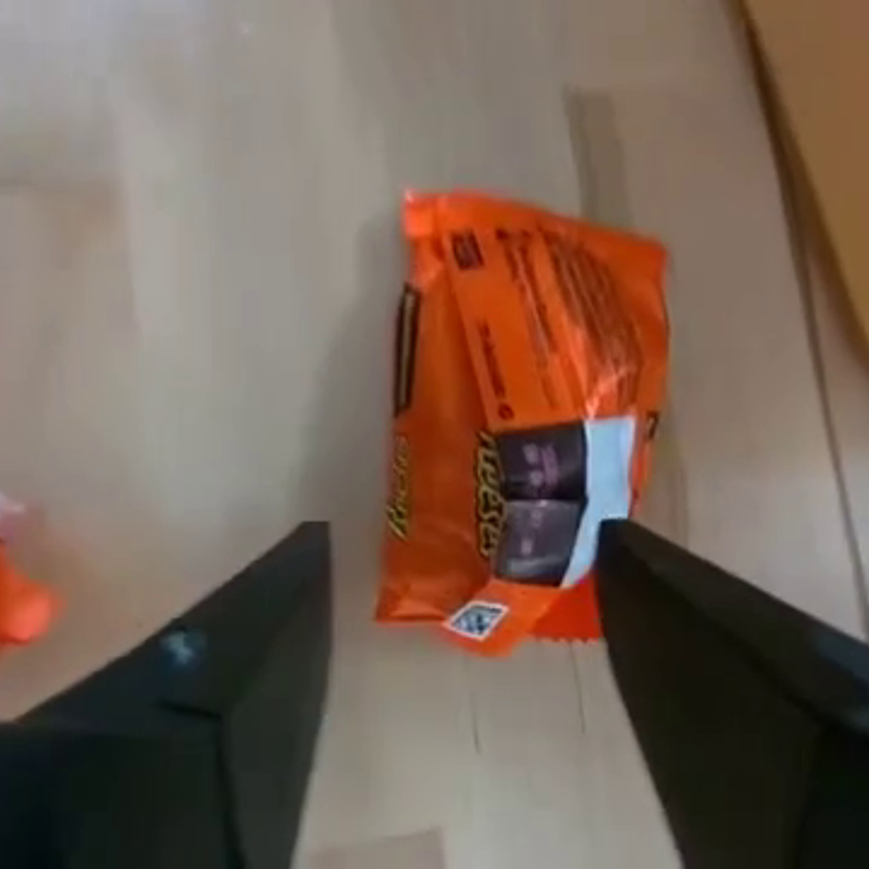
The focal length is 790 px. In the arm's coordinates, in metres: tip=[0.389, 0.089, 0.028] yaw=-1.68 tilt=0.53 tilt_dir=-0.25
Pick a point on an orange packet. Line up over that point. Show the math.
Orange packet: pixel (520, 452)
Where the gripper would land: (468, 565)
Gap right in the picture ≈ 0.008 m
Gap up in the picture ≈ 0.017 m
Picture right, in the arm's axes = (cos(yaw), sin(yaw)) = (cos(-1.68), sin(-1.68)) = (-0.109, -0.994)
Picture up, in the arm's axes = (-sin(yaw), cos(yaw)) = (0.994, -0.109)
Move = gap right × picture right + gap up × picture up = 0.008 × (-0.109, -0.994) + 0.017 × (0.994, -0.109) = (0.016, -0.010) m
Goal = tip + move = (0.389, 0.089) + (0.016, -0.010) = (0.405, 0.079) m
Length of the move = √(0.016² + (-0.010)²) = 0.019 m
Lined up before moving (within 0.02 m)? 0.019 < 0.02, so yes
